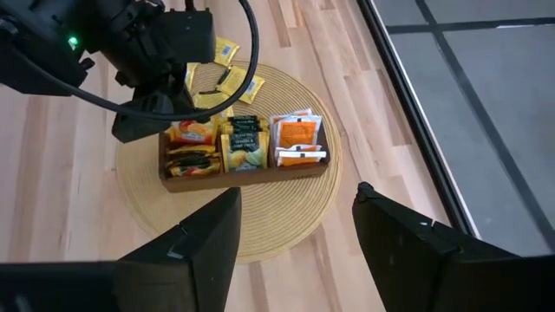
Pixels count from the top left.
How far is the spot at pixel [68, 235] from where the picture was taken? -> 15.6 inches
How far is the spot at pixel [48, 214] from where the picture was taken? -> 15.9 inches
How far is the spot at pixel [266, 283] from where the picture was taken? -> 15.6 inches
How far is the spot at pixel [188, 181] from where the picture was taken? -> 15.7 inches
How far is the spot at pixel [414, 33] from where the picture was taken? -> 74.6 inches
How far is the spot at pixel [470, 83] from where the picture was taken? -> 69.2 inches
